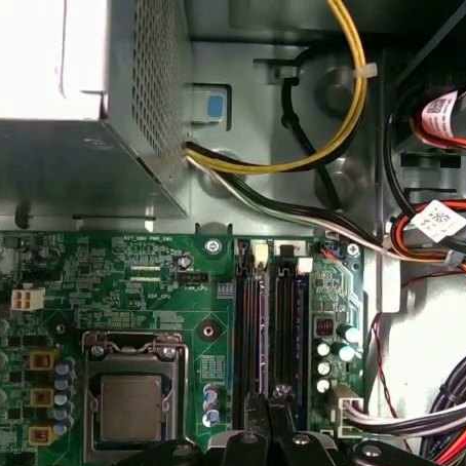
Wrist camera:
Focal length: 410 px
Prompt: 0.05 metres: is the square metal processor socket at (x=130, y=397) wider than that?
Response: No

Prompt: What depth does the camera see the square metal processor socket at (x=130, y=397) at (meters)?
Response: 0.201 metres

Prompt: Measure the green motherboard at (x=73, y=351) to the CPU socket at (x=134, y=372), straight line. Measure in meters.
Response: 0.034 metres

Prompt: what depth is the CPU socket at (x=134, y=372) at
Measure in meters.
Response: 0.202 metres

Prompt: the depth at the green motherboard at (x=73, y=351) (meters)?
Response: 0.205 metres

